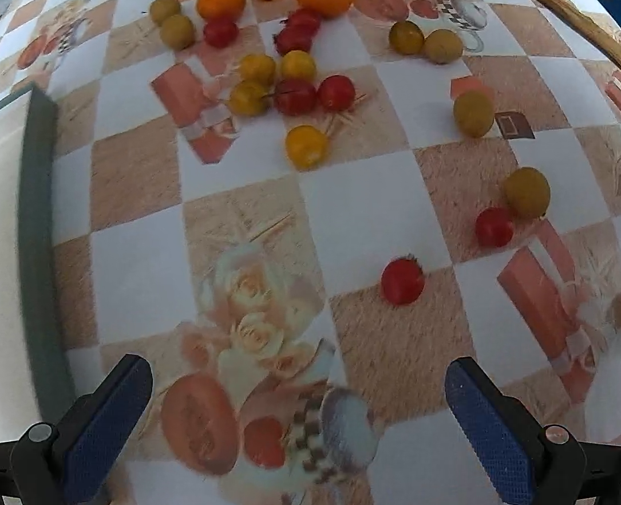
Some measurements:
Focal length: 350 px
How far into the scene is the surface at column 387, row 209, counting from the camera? Roughly 17.3 centimeters
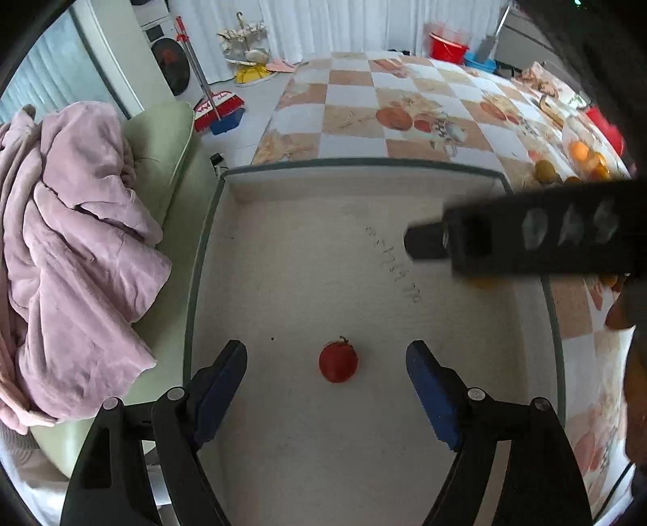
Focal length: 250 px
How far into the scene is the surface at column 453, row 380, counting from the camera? Roughly 7.8 centimeters
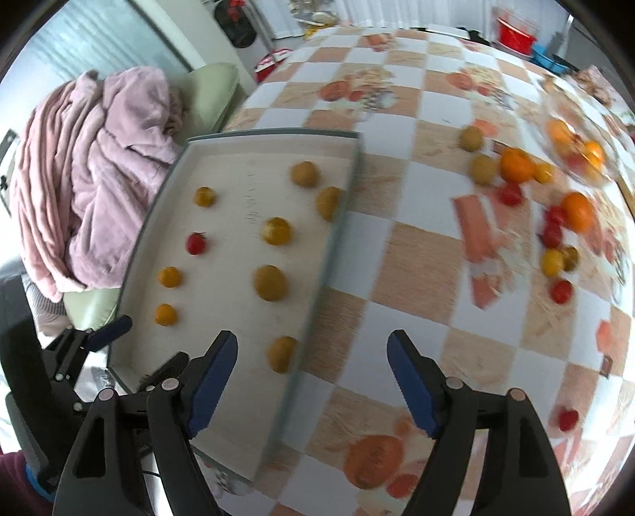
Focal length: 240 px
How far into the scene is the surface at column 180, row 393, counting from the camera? Roughly 6.7 centimeters
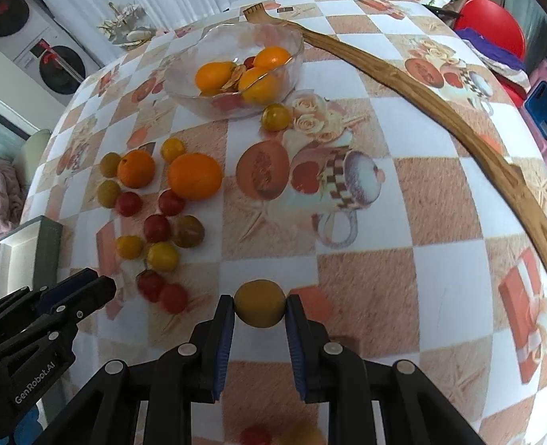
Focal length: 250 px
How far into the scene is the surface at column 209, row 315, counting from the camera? Roughly 15.0 centimeters
